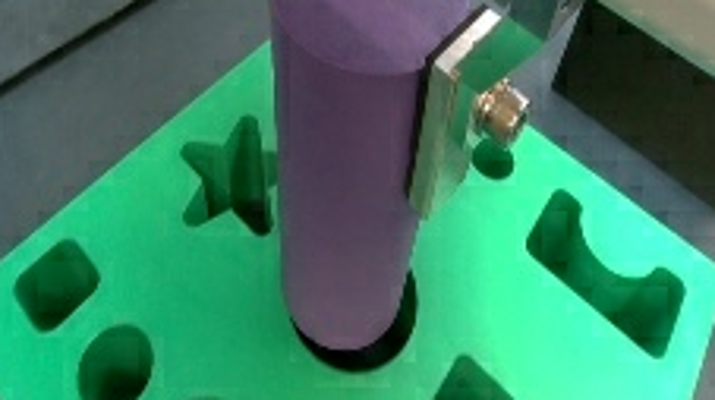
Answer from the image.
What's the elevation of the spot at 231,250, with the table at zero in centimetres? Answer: 4.9
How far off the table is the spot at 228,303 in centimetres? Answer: 4.9
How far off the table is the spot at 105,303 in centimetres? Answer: 4.9
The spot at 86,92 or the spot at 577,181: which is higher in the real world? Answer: spot at 577,181
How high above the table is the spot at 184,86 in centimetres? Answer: 0.0
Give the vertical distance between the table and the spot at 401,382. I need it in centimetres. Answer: 4.9
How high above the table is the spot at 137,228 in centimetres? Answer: 4.9
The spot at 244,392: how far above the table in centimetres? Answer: 4.8
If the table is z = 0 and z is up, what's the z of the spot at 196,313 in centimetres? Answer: 4.9
